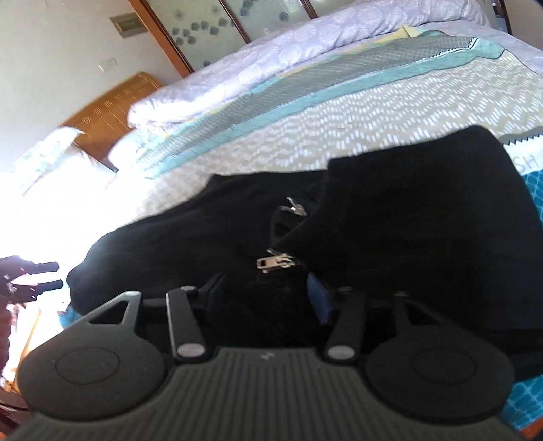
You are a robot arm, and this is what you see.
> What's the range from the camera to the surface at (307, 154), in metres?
0.333
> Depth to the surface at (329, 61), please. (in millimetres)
631
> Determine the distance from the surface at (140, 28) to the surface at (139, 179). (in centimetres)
215.8
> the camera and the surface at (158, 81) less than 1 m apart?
Nope
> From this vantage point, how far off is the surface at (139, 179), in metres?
0.741
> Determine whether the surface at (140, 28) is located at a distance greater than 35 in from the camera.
Yep
